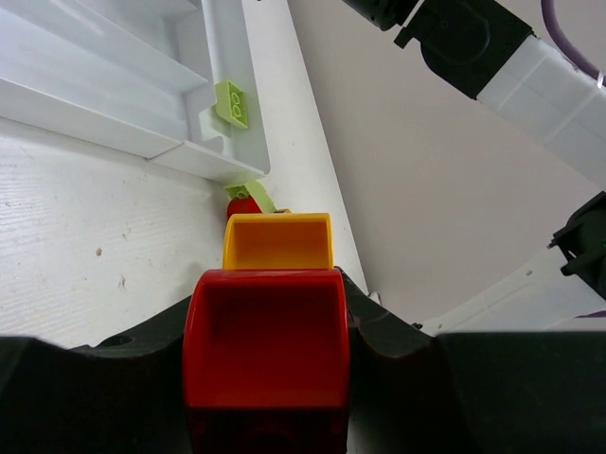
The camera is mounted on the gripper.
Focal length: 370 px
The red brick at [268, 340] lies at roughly 0.085m from the camera.
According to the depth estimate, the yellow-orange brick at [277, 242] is 0.120m from the camera.
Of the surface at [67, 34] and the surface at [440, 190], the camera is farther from the surface at [440, 190].
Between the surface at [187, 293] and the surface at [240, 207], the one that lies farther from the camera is the surface at [240, 207].
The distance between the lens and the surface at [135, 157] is 0.296m.
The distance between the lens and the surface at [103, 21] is 0.256m.
